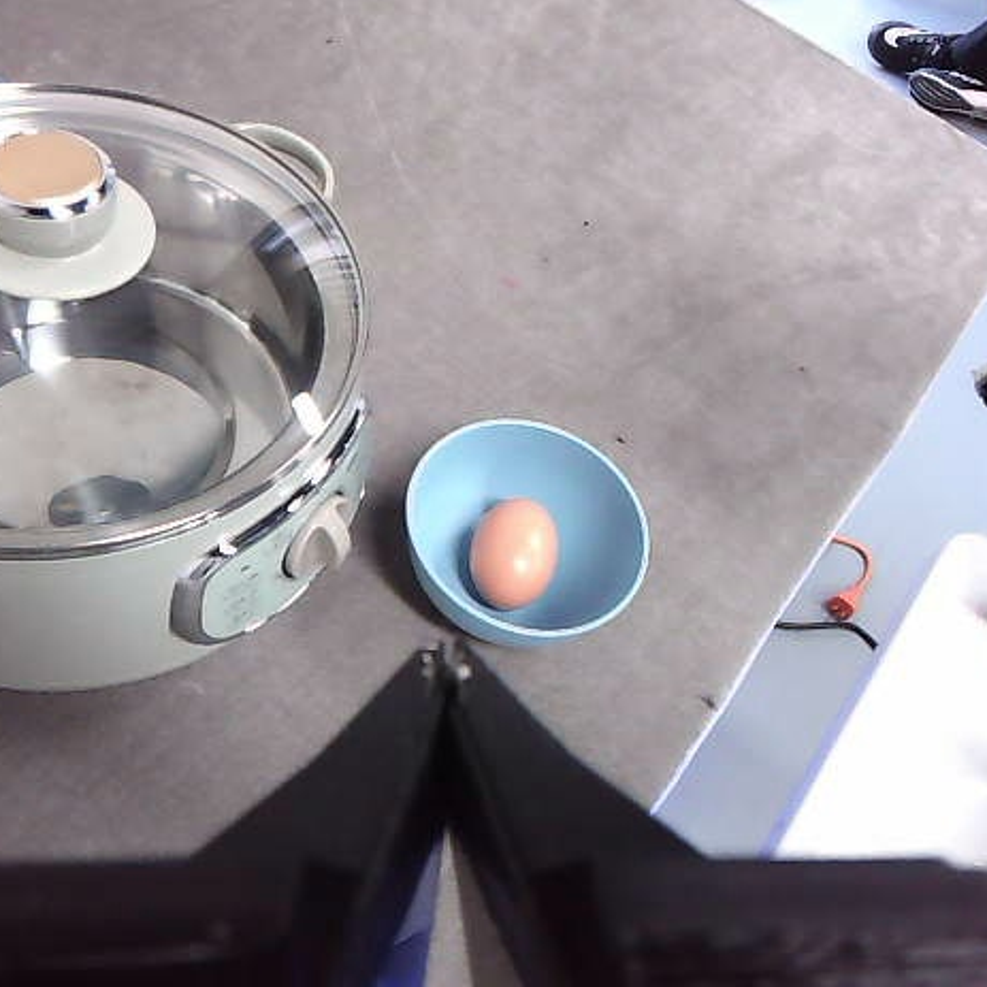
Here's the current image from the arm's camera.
the blue bowl at column 487, row 463 depth (from camera)	496 mm
the egg at column 516, row 544 grip opening	43 mm
the egg at column 516, row 544 depth estimate	465 mm
Distance (the egg at column 516, row 544, the blue bowl at column 487, row 463)	52 mm
